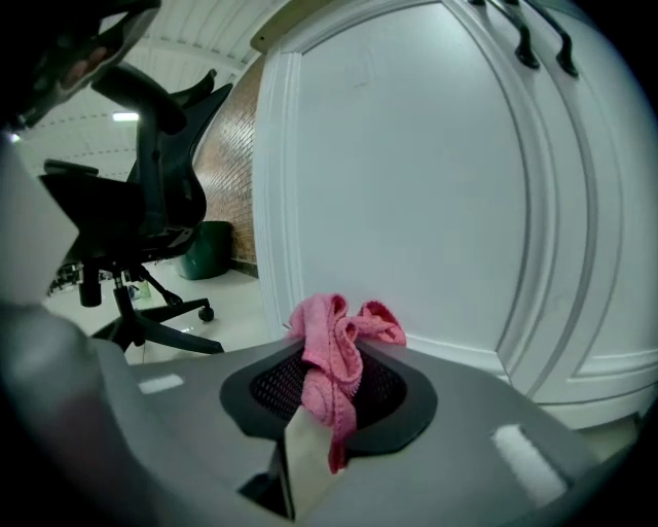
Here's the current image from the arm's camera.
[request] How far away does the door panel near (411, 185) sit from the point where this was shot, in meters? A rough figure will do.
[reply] 0.09 meters.
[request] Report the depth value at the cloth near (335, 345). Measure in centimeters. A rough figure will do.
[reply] 9 centimeters.
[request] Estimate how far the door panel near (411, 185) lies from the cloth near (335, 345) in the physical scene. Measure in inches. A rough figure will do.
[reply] 5 inches.
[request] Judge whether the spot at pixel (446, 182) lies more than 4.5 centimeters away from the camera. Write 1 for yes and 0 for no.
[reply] 1
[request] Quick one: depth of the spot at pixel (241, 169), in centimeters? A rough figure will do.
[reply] 119 centimeters.
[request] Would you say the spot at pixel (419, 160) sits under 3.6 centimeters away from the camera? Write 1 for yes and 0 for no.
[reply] 0
